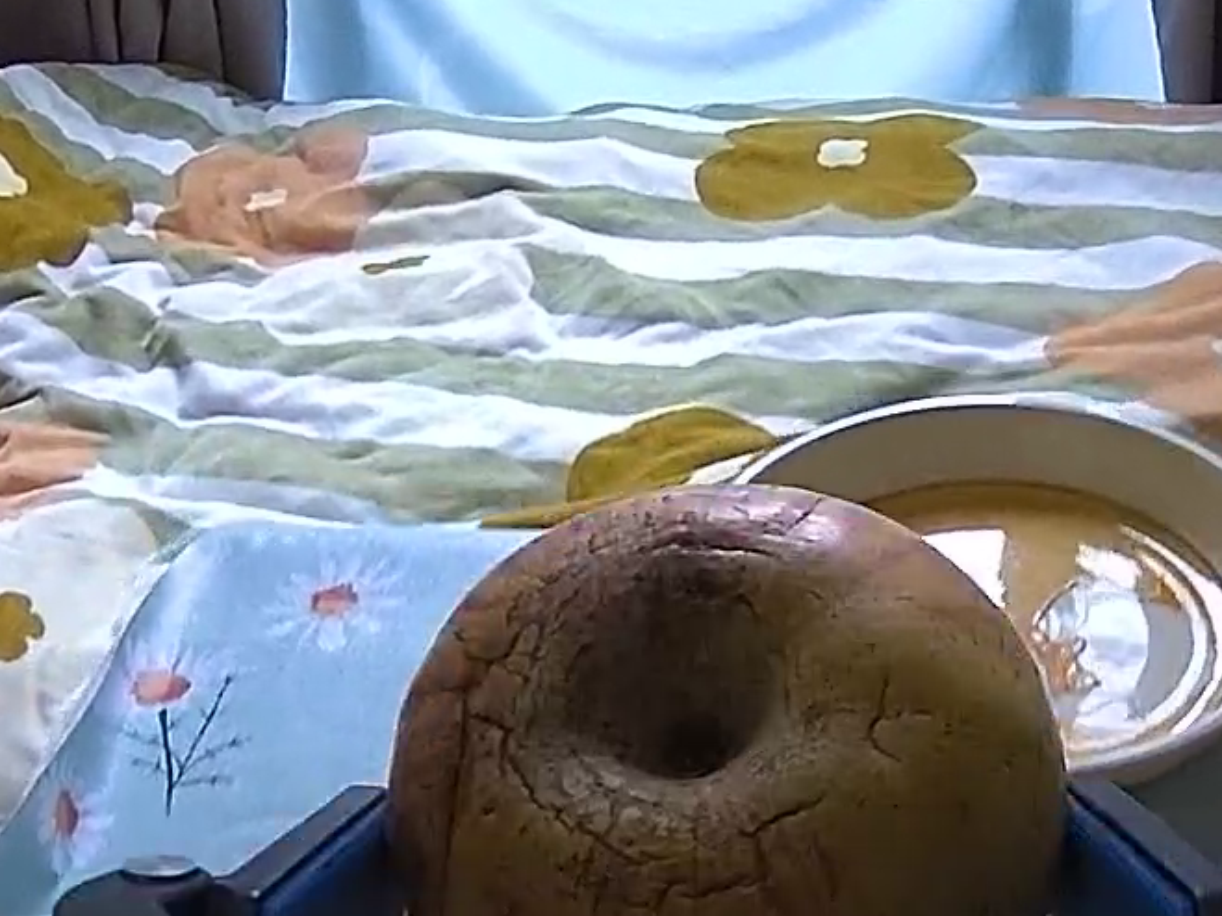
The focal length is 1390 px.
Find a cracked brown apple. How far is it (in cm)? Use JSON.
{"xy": [729, 809], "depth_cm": 11.7}
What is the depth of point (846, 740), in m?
0.119
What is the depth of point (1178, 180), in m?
1.197
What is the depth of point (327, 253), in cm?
124.7
